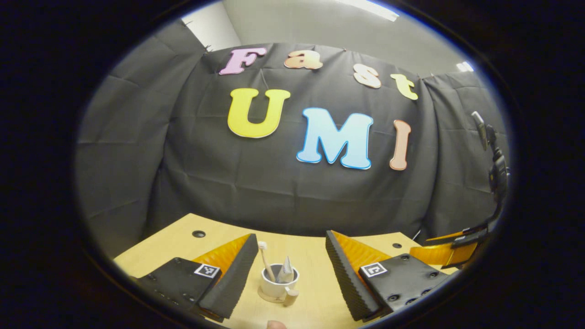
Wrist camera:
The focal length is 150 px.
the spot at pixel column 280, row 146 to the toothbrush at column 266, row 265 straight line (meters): 0.64
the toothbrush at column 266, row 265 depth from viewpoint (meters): 0.27
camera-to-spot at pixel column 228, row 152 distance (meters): 0.76
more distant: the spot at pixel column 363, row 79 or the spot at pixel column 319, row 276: spot at pixel column 363, row 79
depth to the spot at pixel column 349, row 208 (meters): 0.76
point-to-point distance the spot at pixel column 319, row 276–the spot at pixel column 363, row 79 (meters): 1.24
